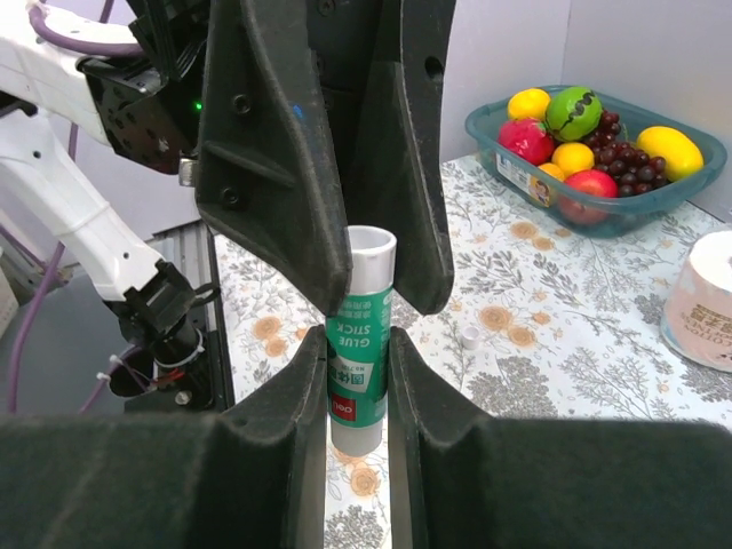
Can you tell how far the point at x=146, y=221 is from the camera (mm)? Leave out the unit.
793
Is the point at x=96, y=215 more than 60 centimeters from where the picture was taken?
No
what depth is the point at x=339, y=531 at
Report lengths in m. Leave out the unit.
0.416
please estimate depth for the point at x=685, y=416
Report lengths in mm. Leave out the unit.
441
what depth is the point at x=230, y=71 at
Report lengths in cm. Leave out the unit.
13.5
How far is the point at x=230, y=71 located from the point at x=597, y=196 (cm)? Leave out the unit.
59.1
